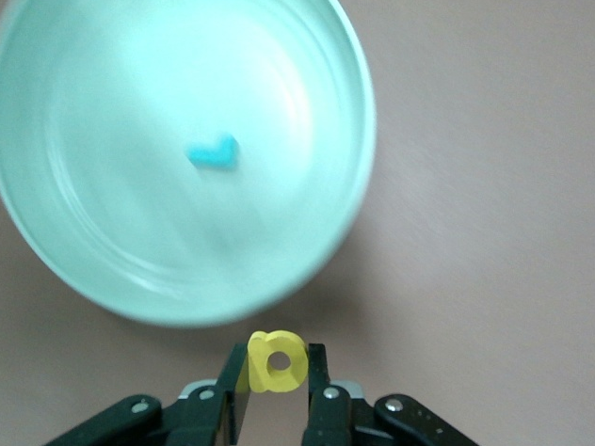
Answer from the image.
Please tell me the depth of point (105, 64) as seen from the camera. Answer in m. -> 0.202 m
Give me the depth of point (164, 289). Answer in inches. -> 7.9 in
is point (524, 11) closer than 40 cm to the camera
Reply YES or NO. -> YES
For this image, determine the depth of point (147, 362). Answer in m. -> 0.221 m
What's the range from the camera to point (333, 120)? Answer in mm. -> 189 mm
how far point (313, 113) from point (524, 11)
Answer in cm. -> 11.6 cm
